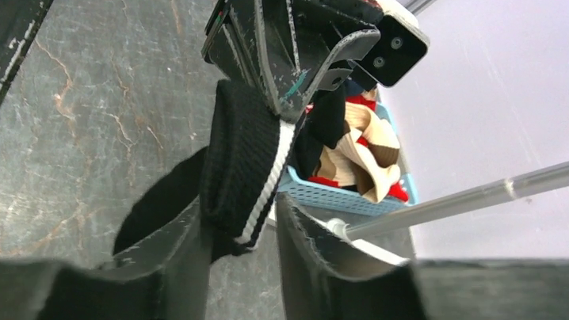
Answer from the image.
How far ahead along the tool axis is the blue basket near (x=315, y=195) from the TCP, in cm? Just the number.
18.5
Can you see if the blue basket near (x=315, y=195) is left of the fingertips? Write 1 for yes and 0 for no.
0
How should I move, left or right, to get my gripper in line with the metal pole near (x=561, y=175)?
right
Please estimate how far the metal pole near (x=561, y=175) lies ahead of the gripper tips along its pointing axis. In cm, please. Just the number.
10.5
